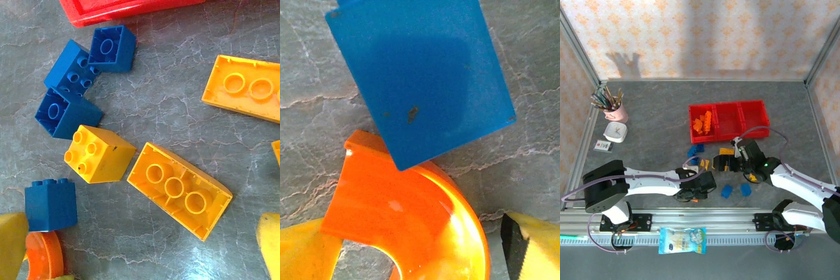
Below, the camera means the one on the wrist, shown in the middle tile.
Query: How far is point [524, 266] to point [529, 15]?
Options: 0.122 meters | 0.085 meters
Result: 0.085 meters
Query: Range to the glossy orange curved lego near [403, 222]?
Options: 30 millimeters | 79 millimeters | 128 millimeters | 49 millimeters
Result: 79 millimeters
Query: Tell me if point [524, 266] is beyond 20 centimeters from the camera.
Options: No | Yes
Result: No
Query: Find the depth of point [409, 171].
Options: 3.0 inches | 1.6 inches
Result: 3.0 inches
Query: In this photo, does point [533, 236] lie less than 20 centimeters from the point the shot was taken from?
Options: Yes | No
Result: Yes
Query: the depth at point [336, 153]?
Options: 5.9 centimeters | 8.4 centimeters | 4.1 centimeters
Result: 8.4 centimeters
